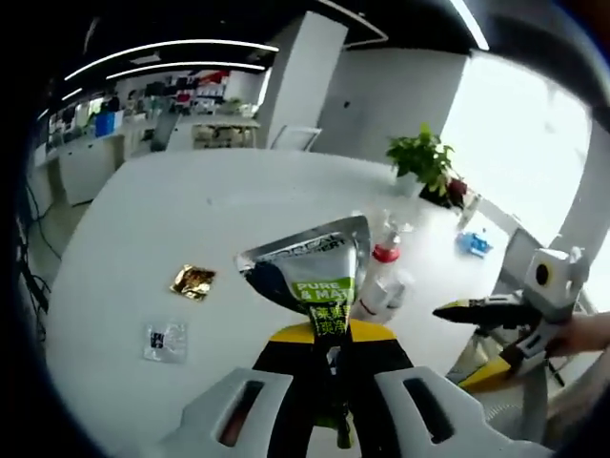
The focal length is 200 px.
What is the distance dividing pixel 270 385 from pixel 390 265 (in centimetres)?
21.5

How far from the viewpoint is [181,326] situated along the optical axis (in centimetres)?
20.0

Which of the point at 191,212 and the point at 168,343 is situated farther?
the point at 191,212

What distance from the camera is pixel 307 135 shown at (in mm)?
1256

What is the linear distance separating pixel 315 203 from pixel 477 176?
206.5 cm

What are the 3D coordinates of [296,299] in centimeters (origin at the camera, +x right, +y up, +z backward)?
(-1.4, -3.2, -9.8)

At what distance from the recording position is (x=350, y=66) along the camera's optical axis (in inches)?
96.54

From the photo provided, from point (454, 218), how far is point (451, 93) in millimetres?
1879

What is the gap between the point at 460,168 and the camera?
179.7 centimetres

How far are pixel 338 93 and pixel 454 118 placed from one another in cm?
190.6

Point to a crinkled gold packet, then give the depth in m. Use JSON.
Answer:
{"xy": [192, 281], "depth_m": 0.261}

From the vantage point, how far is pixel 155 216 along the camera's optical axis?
35.0cm

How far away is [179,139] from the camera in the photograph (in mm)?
1482

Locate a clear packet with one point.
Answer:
(164, 340)

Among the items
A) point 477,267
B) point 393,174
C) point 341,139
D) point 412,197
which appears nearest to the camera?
point 477,267

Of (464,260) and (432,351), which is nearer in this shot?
(432,351)

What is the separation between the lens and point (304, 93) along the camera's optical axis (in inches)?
85.96

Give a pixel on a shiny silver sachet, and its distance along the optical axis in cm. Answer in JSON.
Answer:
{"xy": [313, 279], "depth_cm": 9.9}

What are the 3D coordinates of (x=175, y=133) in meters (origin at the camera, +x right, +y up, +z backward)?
(-1.492, 1.013, -1.401)

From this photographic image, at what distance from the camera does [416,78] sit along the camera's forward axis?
1828mm

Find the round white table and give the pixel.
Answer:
(143, 229)
